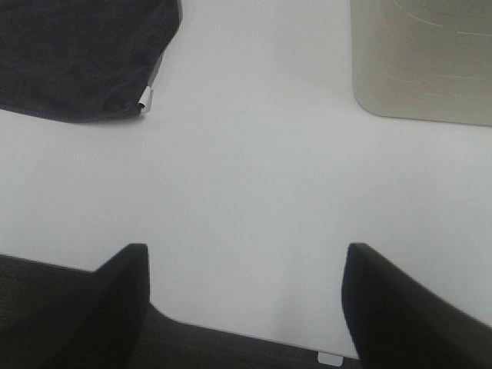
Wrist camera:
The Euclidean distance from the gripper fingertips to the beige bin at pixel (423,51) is 26 cm.
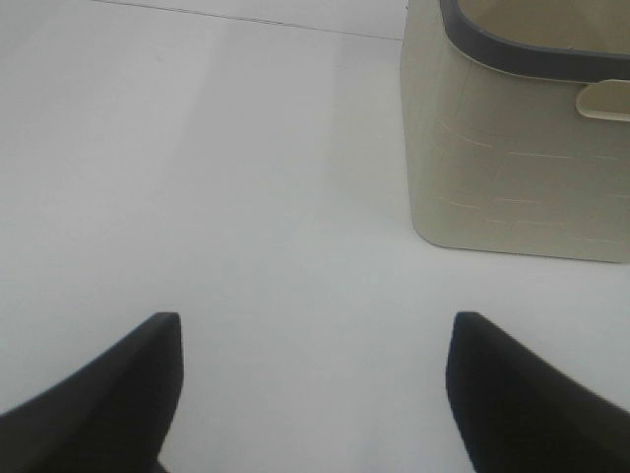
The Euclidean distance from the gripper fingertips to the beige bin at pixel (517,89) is 25 cm.
